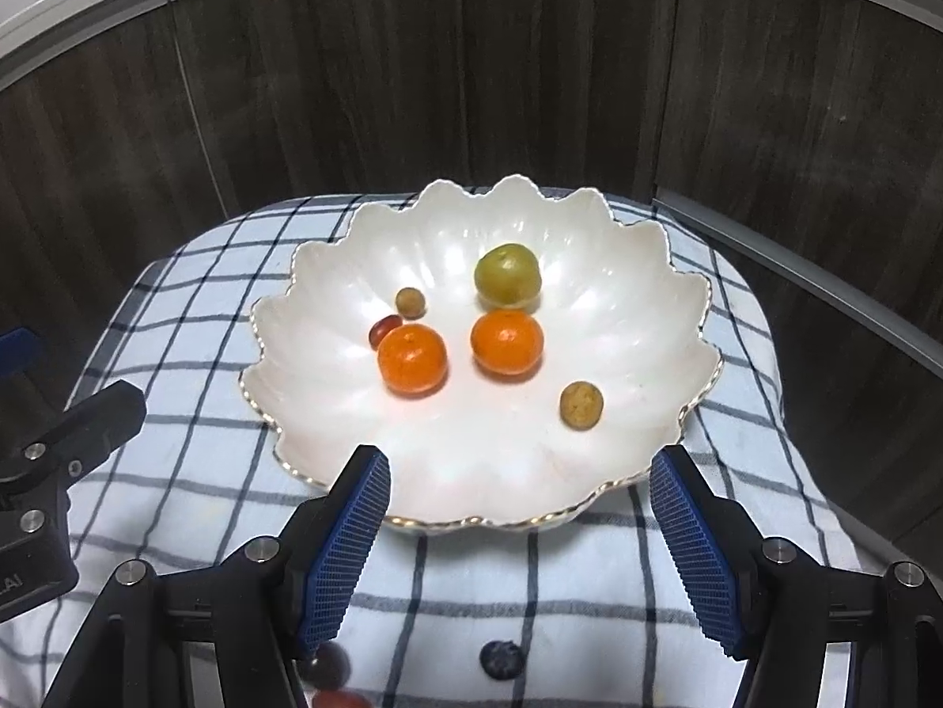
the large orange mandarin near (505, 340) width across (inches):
1.8
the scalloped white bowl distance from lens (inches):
10.9
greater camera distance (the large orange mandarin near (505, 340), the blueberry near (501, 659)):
large orange mandarin
